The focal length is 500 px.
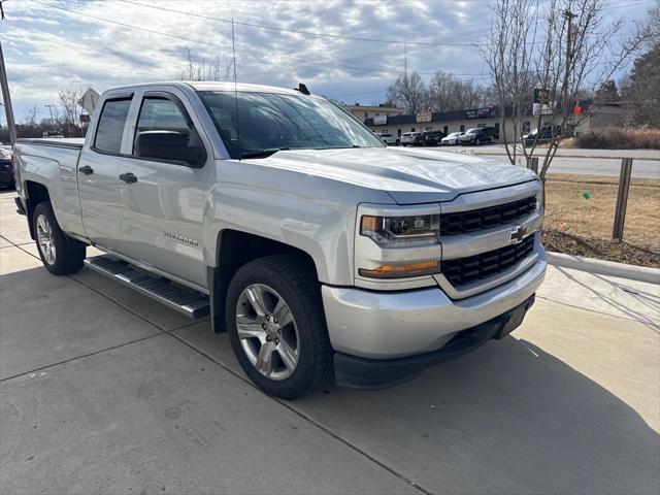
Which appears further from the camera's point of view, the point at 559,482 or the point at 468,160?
the point at 468,160

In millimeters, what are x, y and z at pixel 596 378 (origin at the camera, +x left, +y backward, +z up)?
(-1848, -3471, -912)

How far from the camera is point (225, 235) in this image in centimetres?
323

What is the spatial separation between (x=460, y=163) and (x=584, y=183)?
12.6 metres

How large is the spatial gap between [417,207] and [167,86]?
2354 mm

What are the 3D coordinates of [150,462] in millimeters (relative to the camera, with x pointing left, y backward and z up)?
(928, -2580, -1108)

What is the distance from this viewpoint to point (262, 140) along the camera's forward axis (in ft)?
11.4

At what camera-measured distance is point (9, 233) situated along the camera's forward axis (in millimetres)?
8461

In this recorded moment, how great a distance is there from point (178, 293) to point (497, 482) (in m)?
2.62

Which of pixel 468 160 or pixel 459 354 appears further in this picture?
pixel 468 160

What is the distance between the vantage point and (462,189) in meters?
2.63

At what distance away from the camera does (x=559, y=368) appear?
11.8 ft

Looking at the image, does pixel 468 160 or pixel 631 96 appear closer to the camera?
pixel 468 160

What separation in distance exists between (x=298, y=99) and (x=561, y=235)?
15.1 ft

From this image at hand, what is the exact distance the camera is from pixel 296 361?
2.90 m

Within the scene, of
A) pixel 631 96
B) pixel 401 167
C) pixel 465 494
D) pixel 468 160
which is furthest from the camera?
pixel 631 96

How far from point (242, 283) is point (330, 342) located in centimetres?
72

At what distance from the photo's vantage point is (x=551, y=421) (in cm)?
299

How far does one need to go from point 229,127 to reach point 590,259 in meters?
4.69

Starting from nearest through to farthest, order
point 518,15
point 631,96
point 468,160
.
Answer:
point 468,160 → point 518,15 → point 631,96

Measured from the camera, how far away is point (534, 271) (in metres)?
3.25

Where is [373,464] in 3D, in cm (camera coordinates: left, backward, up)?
(-23, -259, -112)

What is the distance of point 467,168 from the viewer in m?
3.07
